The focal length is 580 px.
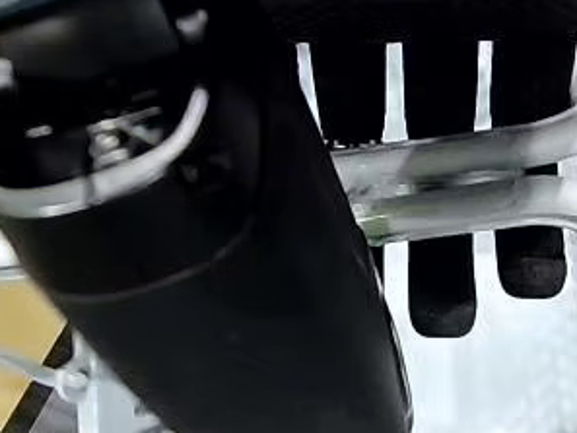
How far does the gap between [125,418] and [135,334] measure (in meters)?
0.298

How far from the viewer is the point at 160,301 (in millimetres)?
65

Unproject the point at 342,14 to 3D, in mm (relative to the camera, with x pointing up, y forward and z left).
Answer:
(24, 69, -6)

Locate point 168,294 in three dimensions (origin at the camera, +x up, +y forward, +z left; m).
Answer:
(-0.008, 0.064, 0.012)

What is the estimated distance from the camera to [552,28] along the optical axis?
0.264 feet

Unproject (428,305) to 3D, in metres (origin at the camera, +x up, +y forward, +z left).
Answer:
(-0.021, 0.135, -0.033)

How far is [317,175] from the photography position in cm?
6.7

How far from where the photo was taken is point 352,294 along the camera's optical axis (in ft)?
0.242

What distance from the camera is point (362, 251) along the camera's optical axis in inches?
2.99

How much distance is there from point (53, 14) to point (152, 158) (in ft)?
0.053

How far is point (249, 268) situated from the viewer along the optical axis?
0.064 metres

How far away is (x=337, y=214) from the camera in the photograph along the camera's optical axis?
0.069m

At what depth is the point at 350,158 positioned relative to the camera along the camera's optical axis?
9.5 centimetres

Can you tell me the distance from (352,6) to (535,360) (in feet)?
1.314

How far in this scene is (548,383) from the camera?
399 millimetres

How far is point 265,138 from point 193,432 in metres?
0.046

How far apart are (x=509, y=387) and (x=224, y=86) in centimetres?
41.0
